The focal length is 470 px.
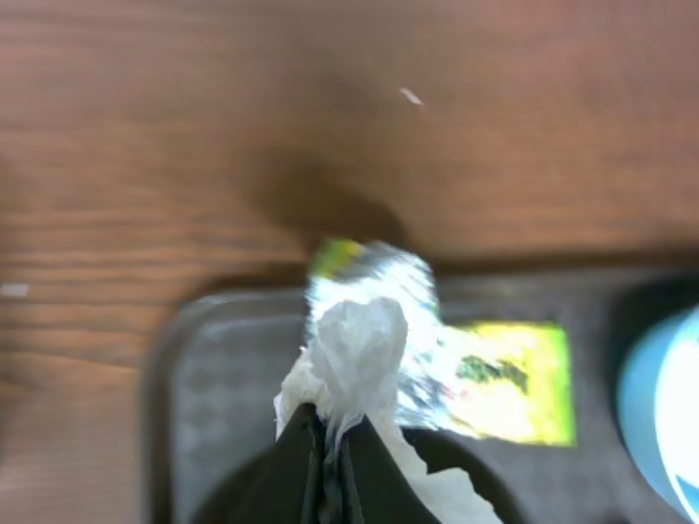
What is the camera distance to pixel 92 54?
262mm

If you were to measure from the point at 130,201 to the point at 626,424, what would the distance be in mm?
280

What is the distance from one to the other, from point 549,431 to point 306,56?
23.7cm

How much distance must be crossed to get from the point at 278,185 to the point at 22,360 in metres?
0.160

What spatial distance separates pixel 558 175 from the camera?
271 millimetres

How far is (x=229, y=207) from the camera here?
253 mm

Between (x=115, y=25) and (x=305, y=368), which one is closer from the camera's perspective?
(x=305, y=368)

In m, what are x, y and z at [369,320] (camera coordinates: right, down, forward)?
(0.004, 0.012, 0.100)

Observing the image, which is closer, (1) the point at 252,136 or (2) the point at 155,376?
(2) the point at 155,376

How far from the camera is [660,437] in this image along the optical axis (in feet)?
0.682

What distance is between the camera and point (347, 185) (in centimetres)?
26.0

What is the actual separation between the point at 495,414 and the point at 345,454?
0.180 metres

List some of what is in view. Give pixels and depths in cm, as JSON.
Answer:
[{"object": "packet", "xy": [513, 382], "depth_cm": 23.5}]

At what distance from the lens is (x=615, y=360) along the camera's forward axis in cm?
25.2

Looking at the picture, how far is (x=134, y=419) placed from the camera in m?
0.231

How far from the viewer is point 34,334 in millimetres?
234

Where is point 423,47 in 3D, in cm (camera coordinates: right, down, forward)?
(4.2, -12.5, 27.8)
